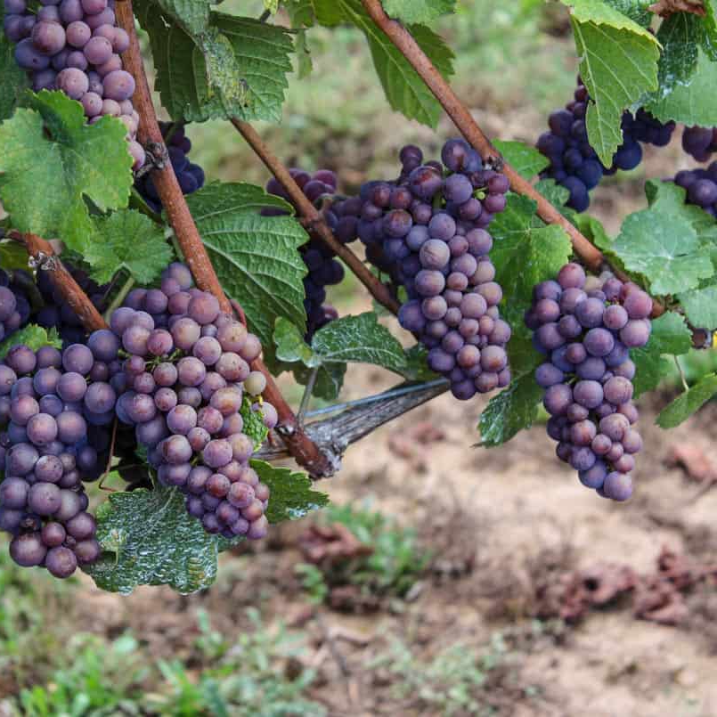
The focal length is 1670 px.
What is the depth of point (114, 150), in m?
0.70
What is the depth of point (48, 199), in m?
0.72
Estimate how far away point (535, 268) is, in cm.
85.0
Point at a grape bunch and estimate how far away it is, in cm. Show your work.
Pixel: (191, 399)
Edges: (163, 272), (238, 535)
Size in pixels = √((238 − 163)² + (535 − 272)²) = 273 px
Actual size ≈ 11.9 cm
Distance = focal length × actual size / size in pixels = 1670 × 11.9 / 273 = 72.8 cm
